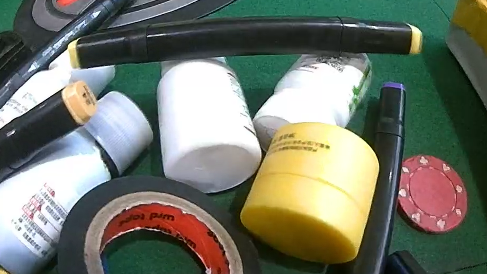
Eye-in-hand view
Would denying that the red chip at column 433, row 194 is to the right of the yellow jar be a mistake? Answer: yes
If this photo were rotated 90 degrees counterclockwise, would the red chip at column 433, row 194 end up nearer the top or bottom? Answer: top
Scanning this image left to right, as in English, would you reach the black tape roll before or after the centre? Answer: before
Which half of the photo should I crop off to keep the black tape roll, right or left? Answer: right
